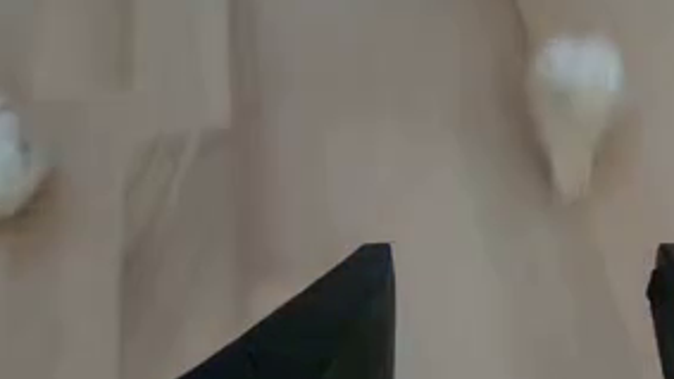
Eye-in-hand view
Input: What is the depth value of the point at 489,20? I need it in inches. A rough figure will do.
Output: 14 inches from the camera.
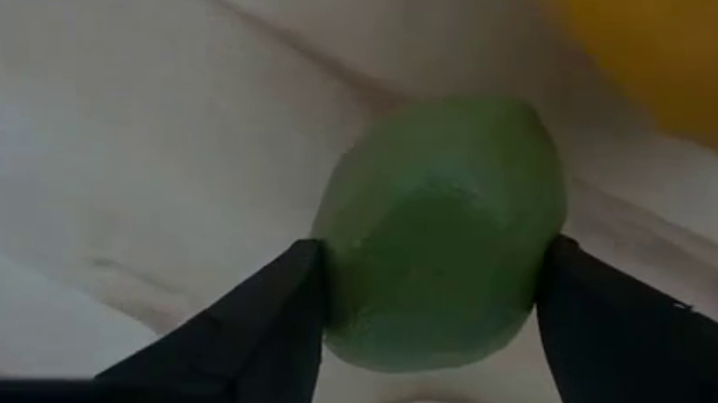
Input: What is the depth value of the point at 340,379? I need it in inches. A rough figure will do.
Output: 7 inches from the camera.
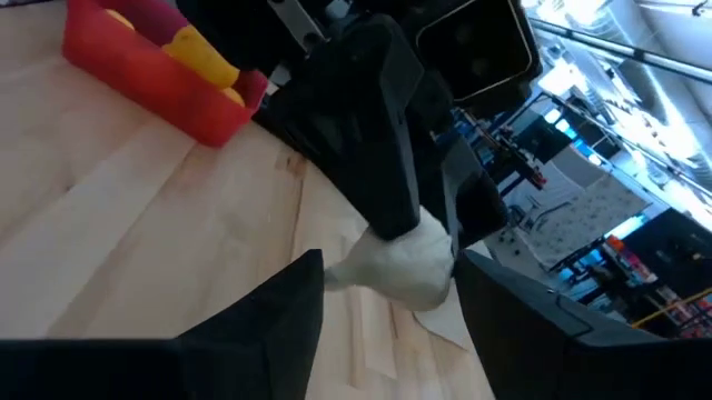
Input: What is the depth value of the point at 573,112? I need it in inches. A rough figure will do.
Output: 175 inches from the camera.
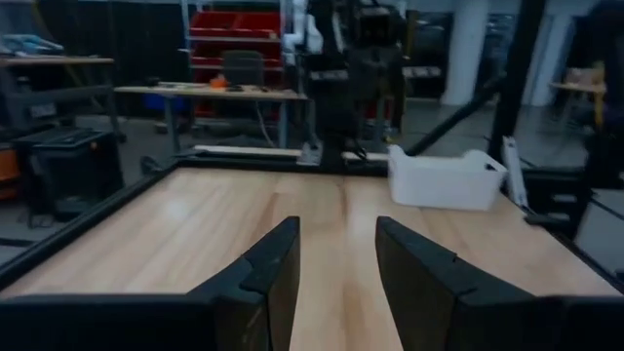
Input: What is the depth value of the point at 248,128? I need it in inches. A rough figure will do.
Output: 137 inches from the camera.
